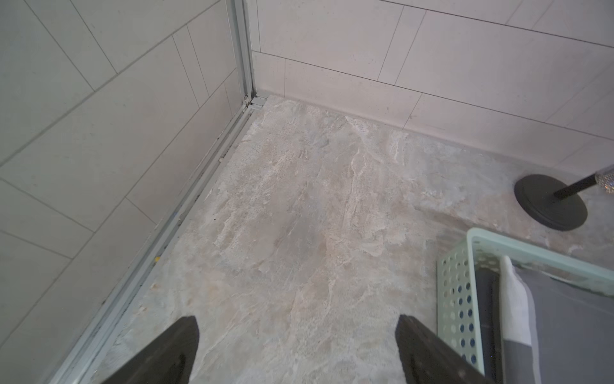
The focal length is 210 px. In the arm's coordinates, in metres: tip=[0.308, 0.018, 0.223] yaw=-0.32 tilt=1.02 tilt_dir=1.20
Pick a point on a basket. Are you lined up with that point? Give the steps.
Basket: at (455, 292)
Where the gripper would land if it went straight down: (290, 330)
Gap right in the image ≈ 0.209 m
Gap up in the image ≈ 0.038 m
Image right, in the arm's axes = (cos(yaw), sin(yaw)) = (cos(-0.32), sin(-0.32)) = (0.949, -0.315)
Image up, in the arm's axes = (-sin(yaw), cos(yaw)) = (0.315, 0.949)
Move = gap right × image right + gap up × image up = 0.209 × (0.949, -0.315) + 0.038 × (0.315, 0.949) = (0.210, -0.030) m
Target = tip + move = (0.308, 0.018) + (0.210, -0.030) = (0.518, -0.012) m
Length of the move = √(0.210² + (-0.030)²) = 0.212 m
Lined up (within 0.02 m)? 0.212 ≥ 0.02, so no
